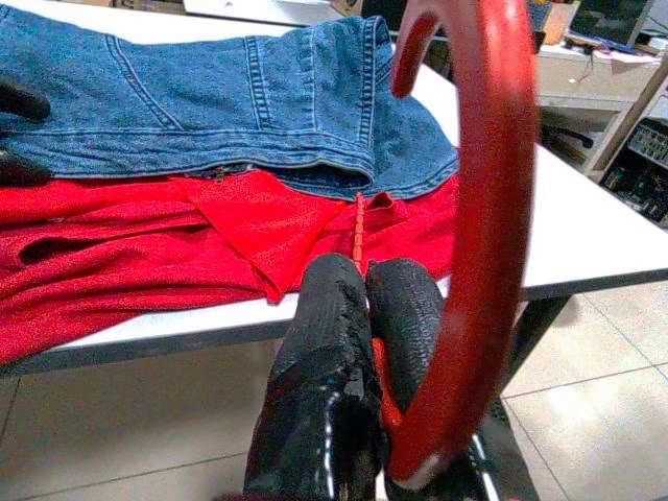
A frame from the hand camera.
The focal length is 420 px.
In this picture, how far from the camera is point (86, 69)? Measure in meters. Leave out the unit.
0.287
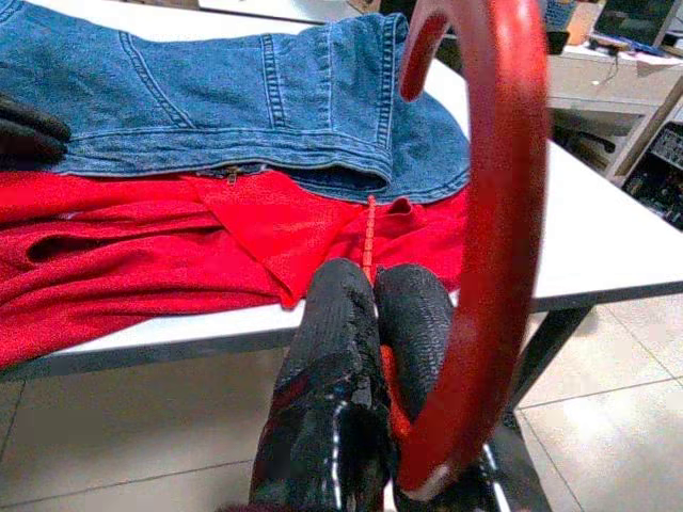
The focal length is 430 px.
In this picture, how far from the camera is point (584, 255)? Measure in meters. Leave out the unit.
0.312
